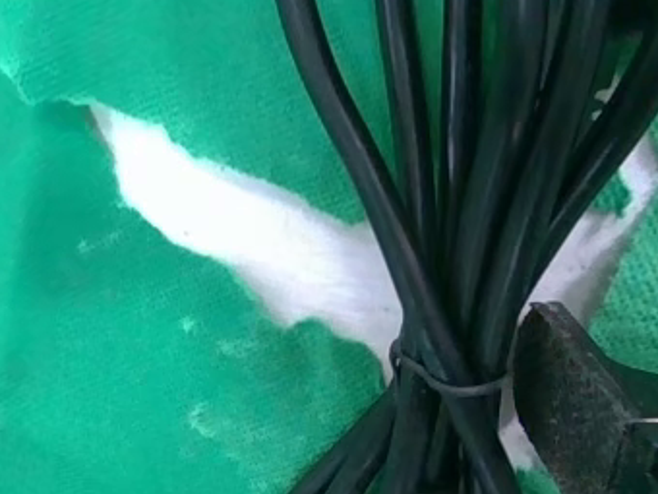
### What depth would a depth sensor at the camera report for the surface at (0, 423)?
8.3 inches.

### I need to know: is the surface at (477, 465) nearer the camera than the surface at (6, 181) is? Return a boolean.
True

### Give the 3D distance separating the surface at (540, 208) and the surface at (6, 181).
4.8 inches.

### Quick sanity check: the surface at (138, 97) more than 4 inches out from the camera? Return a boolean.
True

